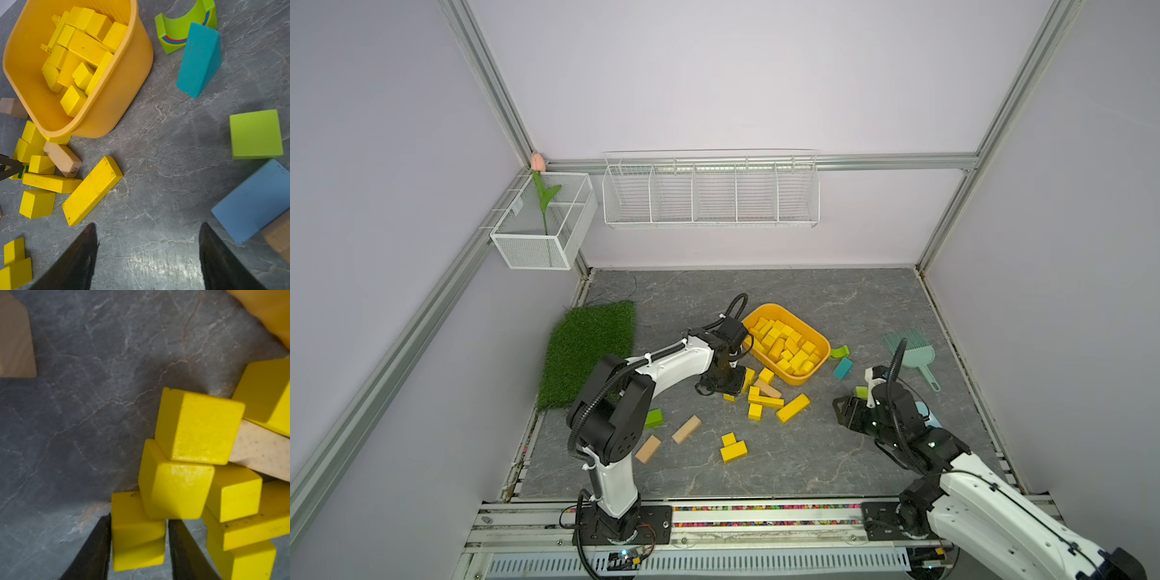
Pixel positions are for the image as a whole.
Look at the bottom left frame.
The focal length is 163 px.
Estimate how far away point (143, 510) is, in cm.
9.2
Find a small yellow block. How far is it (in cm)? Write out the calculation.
Position in the image: (136, 540)
Opposite edges: (112, 532), (165, 530)
Apparent size = sqrt((165 - 112)^2 + (532 - 530)^2) = 53 px
Physical size ≈ 2.7 cm
Depth = focal length * physical size / apparent size = 163 * 2.7 / 53 = 8.3 cm
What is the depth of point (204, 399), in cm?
7.0
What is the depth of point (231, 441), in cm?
7.7
